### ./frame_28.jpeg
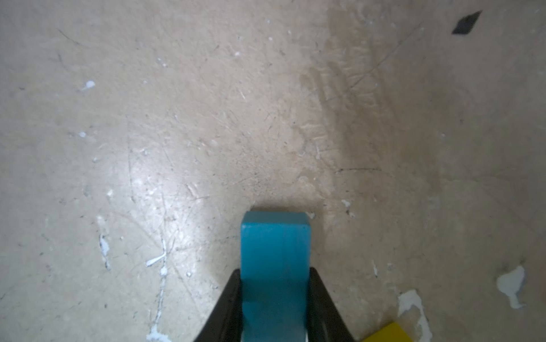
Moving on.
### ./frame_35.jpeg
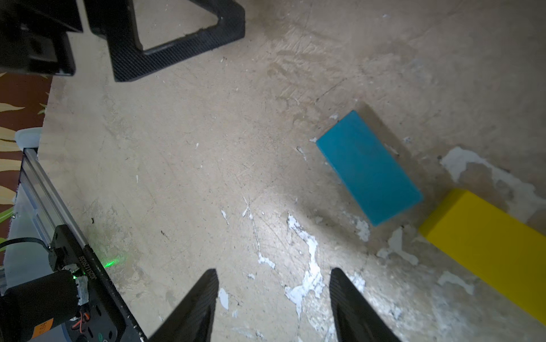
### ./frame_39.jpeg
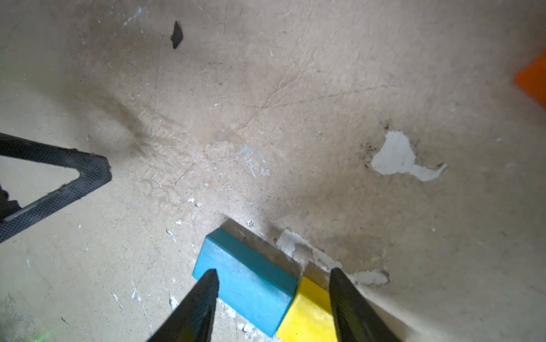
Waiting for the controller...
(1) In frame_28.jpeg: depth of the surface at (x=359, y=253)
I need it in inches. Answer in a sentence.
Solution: The range from the camera to the surface at (x=359, y=253) is 4.2 in.
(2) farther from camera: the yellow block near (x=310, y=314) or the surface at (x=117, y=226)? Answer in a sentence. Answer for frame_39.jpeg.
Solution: Depth comparison of the yellow block near (x=310, y=314) and the surface at (x=117, y=226): the farther is the surface at (x=117, y=226).
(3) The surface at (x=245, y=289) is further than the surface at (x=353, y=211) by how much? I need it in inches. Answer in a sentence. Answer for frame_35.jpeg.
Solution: The depth offset of the surface at (x=245, y=289) relative to the surface at (x=353, y=211) is 1.5 in.
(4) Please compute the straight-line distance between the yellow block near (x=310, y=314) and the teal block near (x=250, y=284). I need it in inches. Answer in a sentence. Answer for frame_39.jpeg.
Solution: The yellow block near (x=310, y=314) and the teal block near (x=250, y=284) are 1.4 in apart.
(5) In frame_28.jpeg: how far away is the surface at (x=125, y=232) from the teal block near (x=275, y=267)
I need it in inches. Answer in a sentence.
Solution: The teal block near (x=275, y=267) and the surface at (x=125, y=232) are 2.8 in apart.
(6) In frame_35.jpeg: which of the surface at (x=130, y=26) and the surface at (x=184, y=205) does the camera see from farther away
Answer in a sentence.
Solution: Between the surface at (x=130, y=26) and the surface at (x=184, y=205), the more distant from the lens is the surface at (x=184, y=205).
